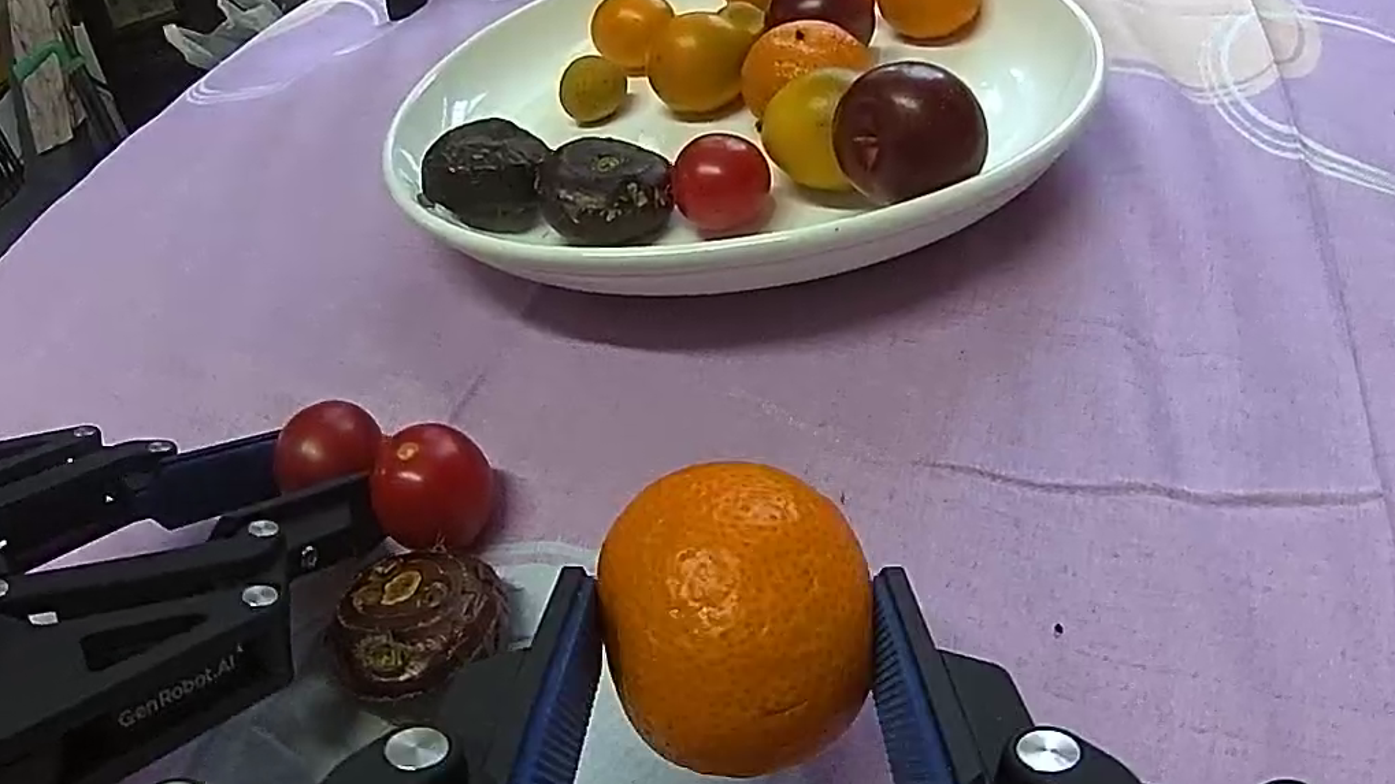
the red tomato at pixel 430,480 camera depth:
0.177m
the white plate camera distance:
0.287m
breadth of the orange at pixel 734,572:
0.036m
